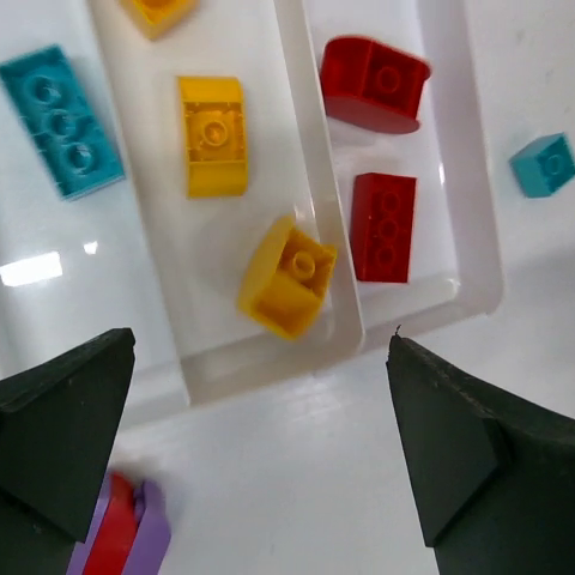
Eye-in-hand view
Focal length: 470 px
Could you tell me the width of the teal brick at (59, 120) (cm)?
Maybe 2.9 centimetres.
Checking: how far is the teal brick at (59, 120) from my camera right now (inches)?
Somewhere near 8.4 inches.
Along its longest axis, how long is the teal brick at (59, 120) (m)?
Somewhere around 0.063 metres.
